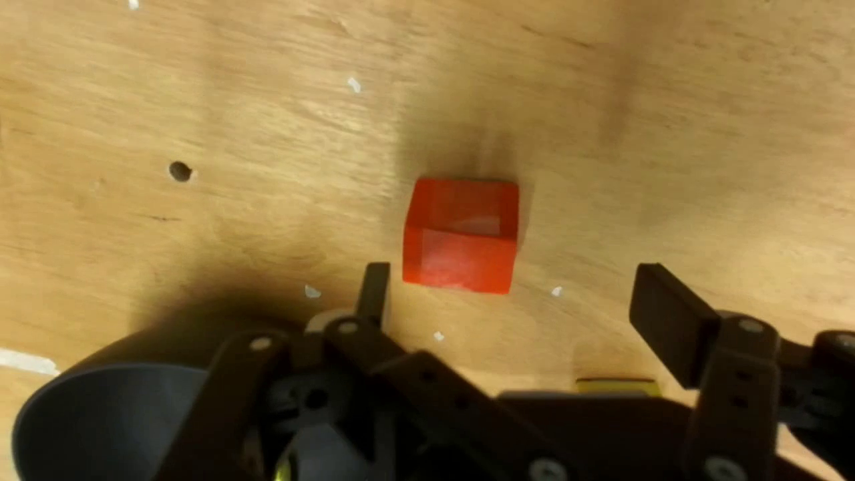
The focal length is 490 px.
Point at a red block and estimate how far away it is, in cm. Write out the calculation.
Position in the image: (461, 237)
Edges: (404, 230), (518, 238)
Span in the image = √((518 - 404)² + (238 - 230)²) = 114 px
Physical span ≈ 3.9 cm
Distance from the camera = focal length × physical span / span in the image = 490 × 3.9 / 114 = 16.8 cm
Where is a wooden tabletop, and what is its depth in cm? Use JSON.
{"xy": [267, 119], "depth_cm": 19.1}
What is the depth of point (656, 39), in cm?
16.3
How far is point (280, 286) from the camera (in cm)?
23.0
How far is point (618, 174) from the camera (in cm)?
18.6
